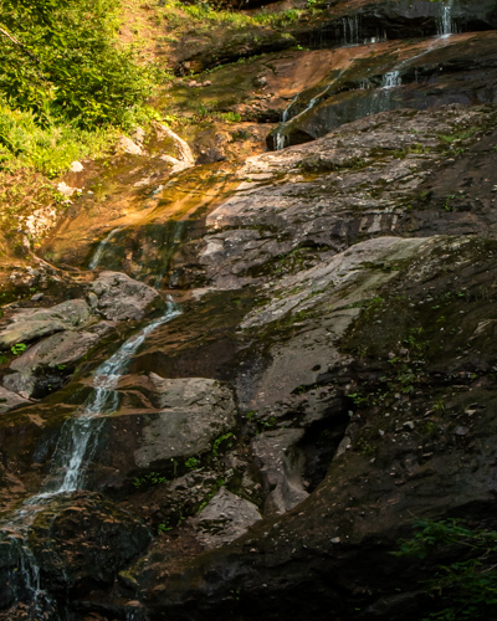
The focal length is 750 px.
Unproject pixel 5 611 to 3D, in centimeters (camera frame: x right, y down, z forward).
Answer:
(-229, 283, 721)

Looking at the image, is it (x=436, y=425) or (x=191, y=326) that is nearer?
(x=436, y=425)

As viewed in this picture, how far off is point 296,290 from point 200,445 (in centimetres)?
252

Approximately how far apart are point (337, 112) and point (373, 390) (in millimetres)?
8132

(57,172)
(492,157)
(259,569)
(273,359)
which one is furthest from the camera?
(57,172)

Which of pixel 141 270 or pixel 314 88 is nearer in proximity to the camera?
pixel 141 270

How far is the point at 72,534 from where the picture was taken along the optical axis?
25.2ft

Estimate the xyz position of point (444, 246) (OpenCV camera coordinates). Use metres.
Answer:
(2.44, -0.81, 9.29)

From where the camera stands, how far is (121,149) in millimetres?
15463

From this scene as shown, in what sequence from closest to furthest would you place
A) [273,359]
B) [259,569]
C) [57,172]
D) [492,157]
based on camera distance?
1. [259,569]
2. [273,359]
3. [492,157]
4. [57,172]

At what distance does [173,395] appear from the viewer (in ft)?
30.3

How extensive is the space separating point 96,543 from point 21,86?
4.57 metres

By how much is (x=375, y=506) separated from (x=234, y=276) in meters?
5.19

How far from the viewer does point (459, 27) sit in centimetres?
1688

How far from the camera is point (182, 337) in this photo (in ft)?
33.6

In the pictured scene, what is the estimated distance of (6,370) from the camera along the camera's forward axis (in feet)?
33.9

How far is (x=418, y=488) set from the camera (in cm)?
674

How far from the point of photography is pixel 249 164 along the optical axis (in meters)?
14.0

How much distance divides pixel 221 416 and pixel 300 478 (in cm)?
128

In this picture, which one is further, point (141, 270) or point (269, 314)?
point (141, 270)

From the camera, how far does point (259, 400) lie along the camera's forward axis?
8704 mm

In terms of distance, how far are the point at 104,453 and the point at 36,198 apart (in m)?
6.58

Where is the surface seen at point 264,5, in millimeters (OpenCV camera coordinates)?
(435, -8541, 20395)
